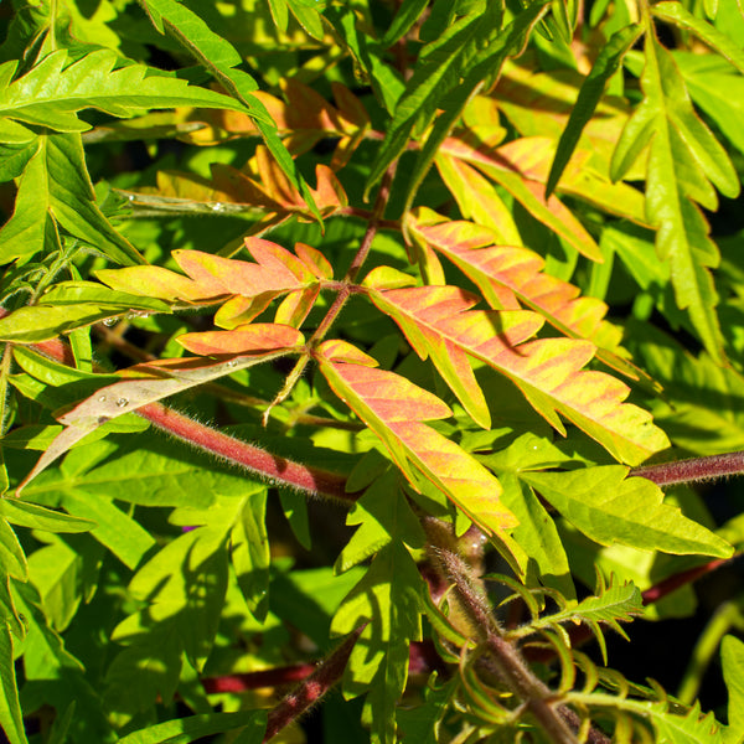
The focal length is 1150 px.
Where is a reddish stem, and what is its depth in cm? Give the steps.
Pixel: (226, 442)
Edge pixels: (0, 315), (355, 499)
Size in pixels = √((355 − 0)² + (499 − 315)²) = 400 px
True size ≈ 10.5 cm
Distance from the camera = focal length × true size / size in pixels = 1150 × 10.5 / 400 = 30.2 cm
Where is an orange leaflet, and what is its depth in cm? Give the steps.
Pixel: (520, 363)
Edge pixels: (363, 282), (666, 443)
Size in pixels = √((666 − 363)² + (443 − 282)²) = 343 px
True size ≈ 8.8 cm
Distance from the camera = focal length × true size / size in pixels = 1150 × 8.8 / 343 = 29.5 cm
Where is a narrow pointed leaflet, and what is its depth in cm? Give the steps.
Pixel: (678, 186)
Edge pixels: (651, 30), (713, 357)
Size in pixels = √((713 − 651)² + (357 − 30)²) = 333 px
True size ≈ 8.6 cm
Distance from the camera = focal length × true size / size in pixels = 1150 × 8.6 / 333 = 29.7 cm
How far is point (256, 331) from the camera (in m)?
0.275
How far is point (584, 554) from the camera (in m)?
0.394
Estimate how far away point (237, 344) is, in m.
0.273
